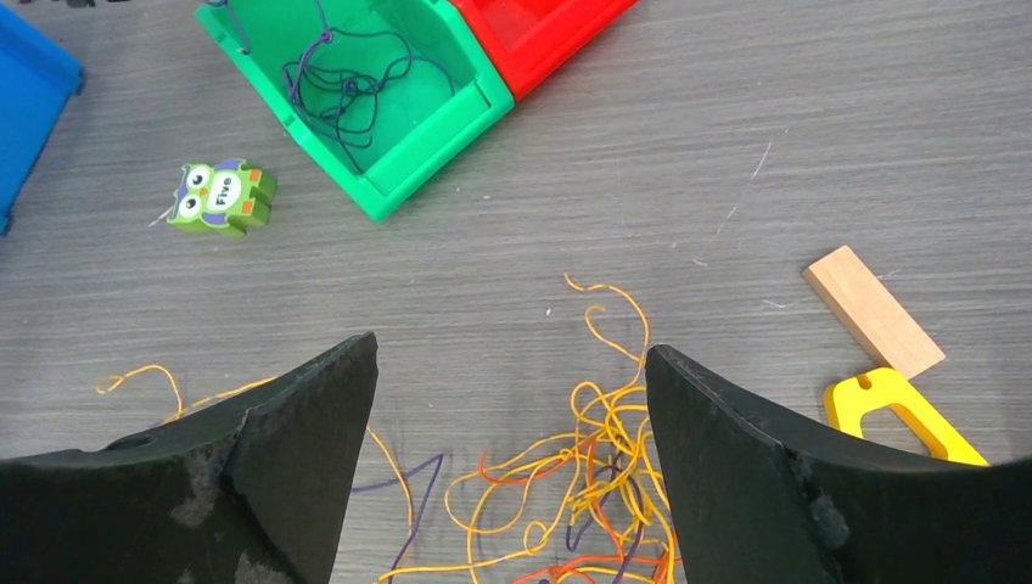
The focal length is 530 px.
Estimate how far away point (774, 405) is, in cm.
9.8
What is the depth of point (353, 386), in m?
0.13
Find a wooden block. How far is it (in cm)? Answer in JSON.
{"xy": [901, 347], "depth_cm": 27.2}
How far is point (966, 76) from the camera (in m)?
0.32
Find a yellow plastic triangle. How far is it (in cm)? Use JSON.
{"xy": [875, 389], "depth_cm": 26.6}
